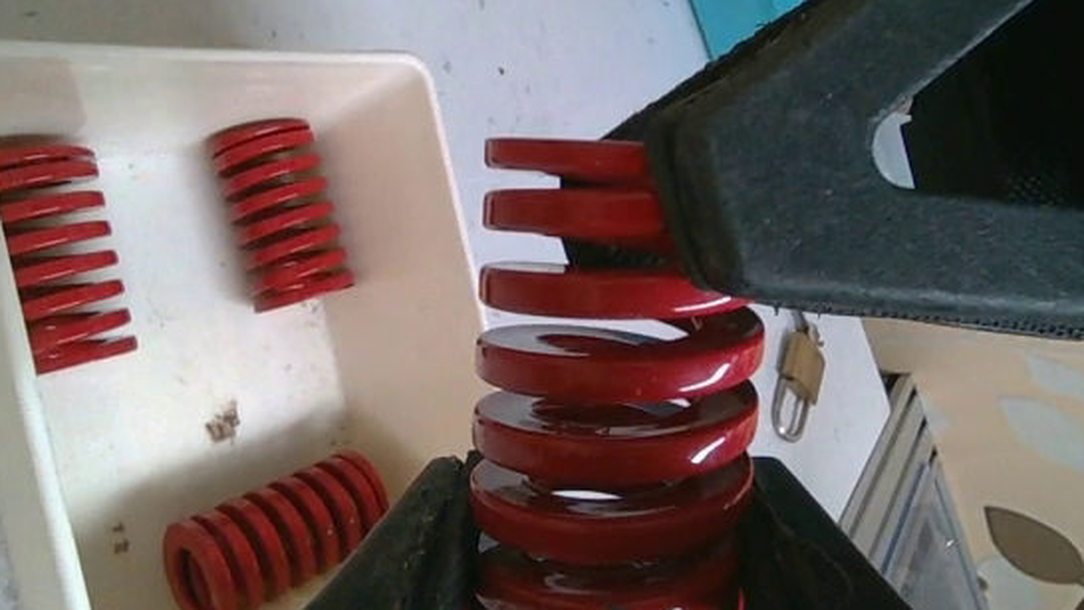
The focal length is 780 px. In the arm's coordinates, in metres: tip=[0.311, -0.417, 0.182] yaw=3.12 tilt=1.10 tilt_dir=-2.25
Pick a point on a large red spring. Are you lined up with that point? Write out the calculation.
Large red spring: at (606, 420)
Spot straight below the gripper: (122, 499)
Error right in the image ≈ -0.015 m (as if seen from straight overhead; perspective puts the point's pixel right of the landing spot)
Error up in the image ≈ 0.008 m
Image right, in the arm's axes = (cos(yaw), sin(yaw)) = (cos(3.12), sin(3.12)) = (-1.000, 0.022)
Image up, in the arm's axes = (-sin(yaw), cos(yaw)) = (-0.022, -1.000)
Move = error right · image right + error up · image up = -0.015 · (-1.000, 0.022) + 0.008 · (-0.022, -1.000) = (0.015, -0.008) m
New position = tip + move = (0.311, -0.417) + (0.015, -0.008) = (0.326, -0.425) m
Distance to move = √(0.015² + (-0.008)²) = 0.017 m
Lined up (within 0.02 m)? 0.017 < 0.02, so yes
